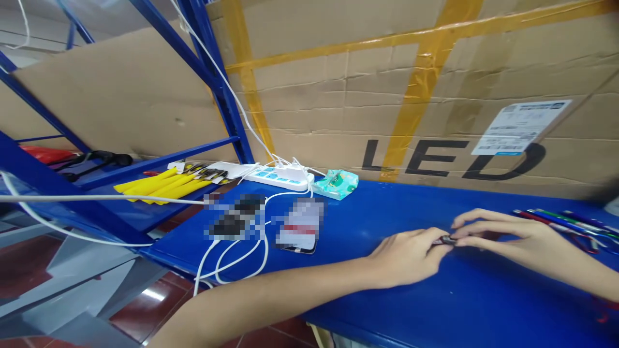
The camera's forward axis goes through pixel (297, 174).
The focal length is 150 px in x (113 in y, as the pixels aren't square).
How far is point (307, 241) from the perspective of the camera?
0.266 metres

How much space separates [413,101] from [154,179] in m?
0.704

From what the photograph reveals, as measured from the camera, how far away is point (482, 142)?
0.322 m

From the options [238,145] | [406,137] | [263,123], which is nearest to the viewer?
[406,137]

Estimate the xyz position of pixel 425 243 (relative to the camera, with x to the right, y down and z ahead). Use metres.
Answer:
(0.170, 0.121, 0.202)

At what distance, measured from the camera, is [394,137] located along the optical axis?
1.228 feet

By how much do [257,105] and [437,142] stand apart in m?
0.461

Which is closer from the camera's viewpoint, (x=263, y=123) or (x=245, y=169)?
(x=263, y=123)

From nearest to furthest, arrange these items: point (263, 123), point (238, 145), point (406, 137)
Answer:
point (406, 137) < point (263, 123) < point (238, 145)

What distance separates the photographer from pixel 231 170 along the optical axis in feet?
1.726

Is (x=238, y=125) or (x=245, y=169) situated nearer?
(x=238, y=125)

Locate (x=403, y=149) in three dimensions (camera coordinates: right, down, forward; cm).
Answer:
(26.8, -8.5, 38.4)

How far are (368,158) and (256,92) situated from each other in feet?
1.244

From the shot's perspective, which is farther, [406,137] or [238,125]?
[238,125]

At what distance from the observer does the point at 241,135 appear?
1.581 ft

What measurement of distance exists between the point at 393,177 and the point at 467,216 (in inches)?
9.51

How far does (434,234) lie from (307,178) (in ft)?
0.960

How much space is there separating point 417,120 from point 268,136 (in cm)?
38.3

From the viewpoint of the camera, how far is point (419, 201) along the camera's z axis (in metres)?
0.430

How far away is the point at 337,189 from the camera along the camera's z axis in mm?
400

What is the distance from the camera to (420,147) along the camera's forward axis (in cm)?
37.1

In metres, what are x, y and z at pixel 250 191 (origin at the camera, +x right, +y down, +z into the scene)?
(-0.148, 0.072, 0.477)

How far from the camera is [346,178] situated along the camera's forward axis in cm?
43.7
